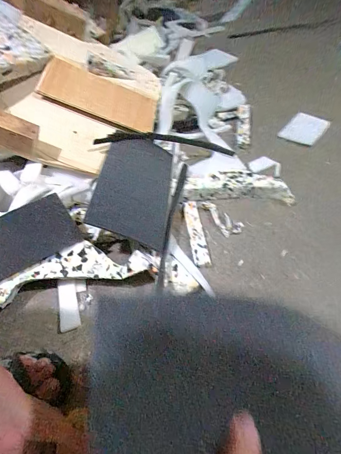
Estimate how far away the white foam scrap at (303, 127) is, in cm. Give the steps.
Edge pixels: (277, 135), (330, 122)
Real span ~ 16.2 cm
Apparent span = sqrt((330 - 277)**2 + (135 - 122)**2) = 55 px
Focal length ~ 270 px
Distance = focal length * real span / apparent span = 270 * 16.2 / 55 = 79.5 cm
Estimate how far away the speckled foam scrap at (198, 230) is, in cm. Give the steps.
Edge pixels: (189, 201), (203, 266)
Real span ~ 15.5 cm
Apparent span = sqrt((203 - 189)**2 + (266 - 201)**2) = 66 px
Distance = focal length * real span / apparent span = 270 * 15.5 / 66 = 63.4 cm
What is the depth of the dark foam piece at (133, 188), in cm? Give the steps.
Edge pixels: (153, 142), (122, 235)
Real span ~ 23.8 cm
Apparent span = sqrt((153 - 122)**2 + (235 - 142)**2) = 98 px
Distance = focal length * real span / apparent span = 270 * 23.8 / 98 = 65.6 cm
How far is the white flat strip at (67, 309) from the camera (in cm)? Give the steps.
Edge pixels: (68, 280), (70, 331)
Real span ~ 10.4 cm
Apparent span = sqrt((70 - 68)**2 + (331 - 280)**2) = 51 px
Distance = focal length * real span / apparent span = 270 * 10.4 / 51 = 55.1 cm
